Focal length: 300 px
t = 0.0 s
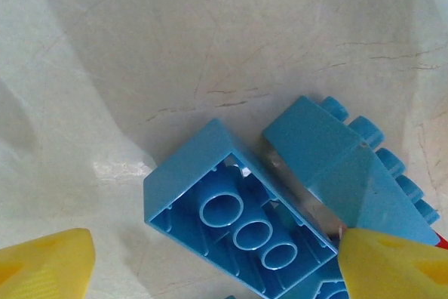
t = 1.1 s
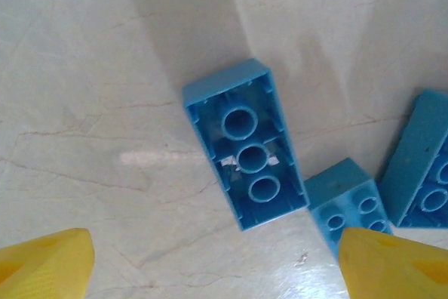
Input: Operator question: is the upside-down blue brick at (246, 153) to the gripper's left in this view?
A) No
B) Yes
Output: A)
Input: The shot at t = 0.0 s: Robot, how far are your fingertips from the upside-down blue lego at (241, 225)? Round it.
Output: 0.01 metres.
